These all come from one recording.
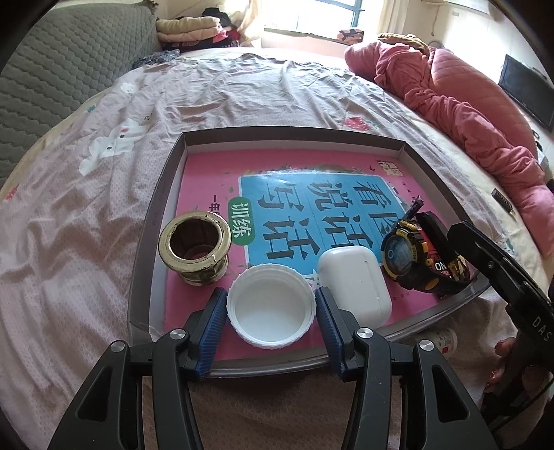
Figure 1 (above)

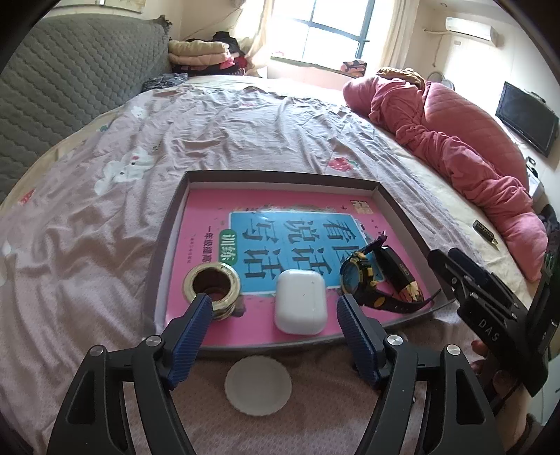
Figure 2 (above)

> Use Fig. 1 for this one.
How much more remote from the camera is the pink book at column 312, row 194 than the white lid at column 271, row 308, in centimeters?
8.6 centimetres
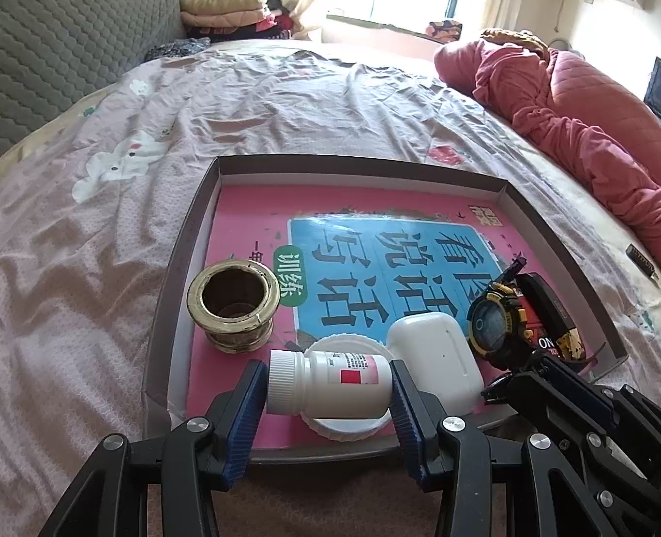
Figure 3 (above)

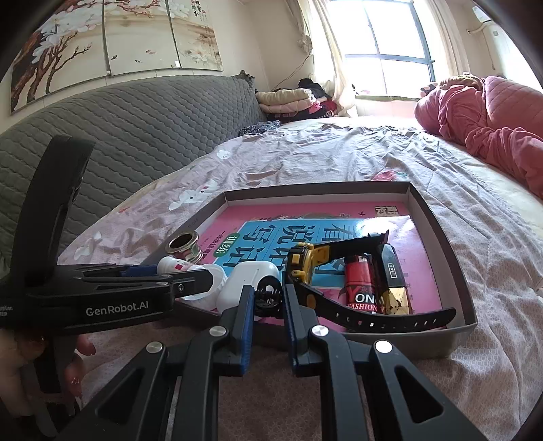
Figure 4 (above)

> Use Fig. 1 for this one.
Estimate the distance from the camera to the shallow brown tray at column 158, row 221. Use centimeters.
14.1 centimetres
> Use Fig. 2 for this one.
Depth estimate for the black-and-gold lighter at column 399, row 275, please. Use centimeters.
20.5 centimetres
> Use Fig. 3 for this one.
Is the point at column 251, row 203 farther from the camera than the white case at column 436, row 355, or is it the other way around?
The point at column 251, row 203
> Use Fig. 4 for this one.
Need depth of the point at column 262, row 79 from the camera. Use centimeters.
211.9 centimetres
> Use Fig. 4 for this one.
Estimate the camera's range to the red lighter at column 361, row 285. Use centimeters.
14.4 centimetres
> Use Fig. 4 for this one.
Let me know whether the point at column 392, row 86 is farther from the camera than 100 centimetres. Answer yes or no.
Yes
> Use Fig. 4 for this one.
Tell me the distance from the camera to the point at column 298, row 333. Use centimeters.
7.6 centimetres
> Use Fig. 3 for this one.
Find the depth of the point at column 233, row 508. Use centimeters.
9.2 centimetres
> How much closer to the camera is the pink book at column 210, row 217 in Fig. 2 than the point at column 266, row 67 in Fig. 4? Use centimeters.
187.7 centimetres
